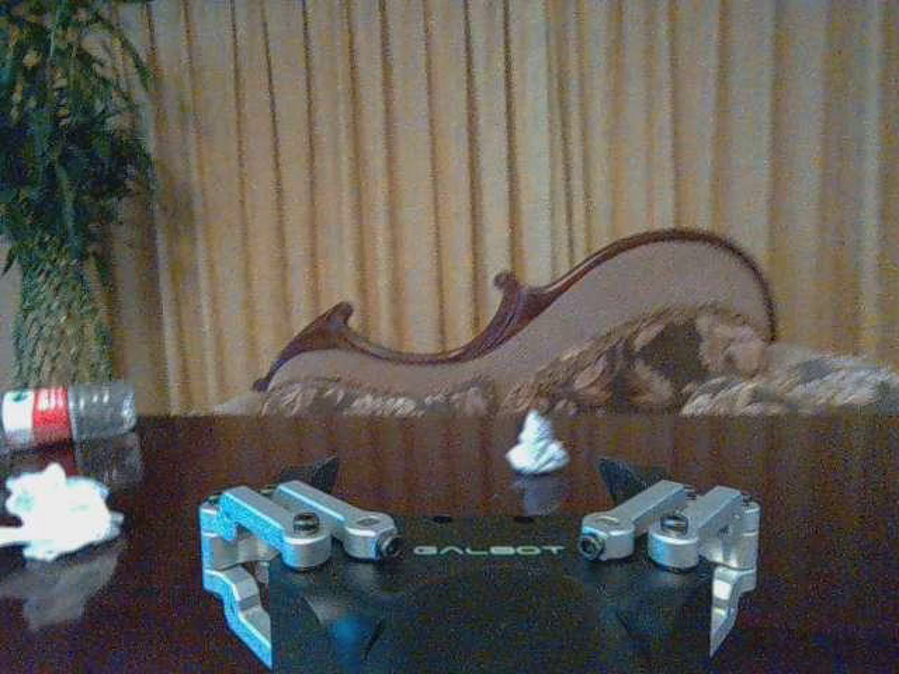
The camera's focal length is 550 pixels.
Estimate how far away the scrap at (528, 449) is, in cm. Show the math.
True span ≈ 4.5 cm
Edges: (507, 461), (554, 435)
Span in the image = √((554 - 507)² + (461 - 435)²) = 54 px
Distance = focal length · true span / span in the image = 550 · 4.5 / 54 = 45.8 cm
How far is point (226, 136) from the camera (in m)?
2.437
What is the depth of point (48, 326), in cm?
188.3
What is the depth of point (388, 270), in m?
2.371
